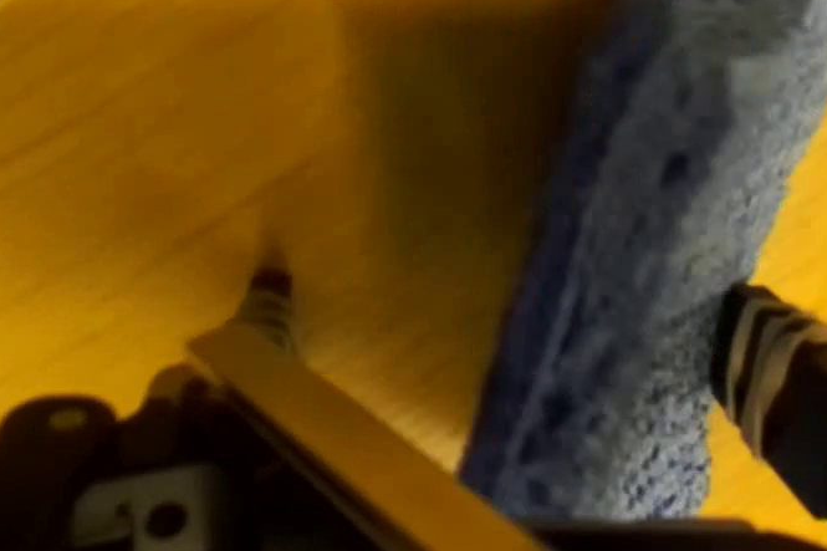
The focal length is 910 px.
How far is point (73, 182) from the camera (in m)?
0.153
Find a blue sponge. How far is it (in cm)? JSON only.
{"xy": [711, 69], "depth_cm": 13.6}
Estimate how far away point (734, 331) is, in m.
0.150
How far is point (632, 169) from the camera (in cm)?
14.5
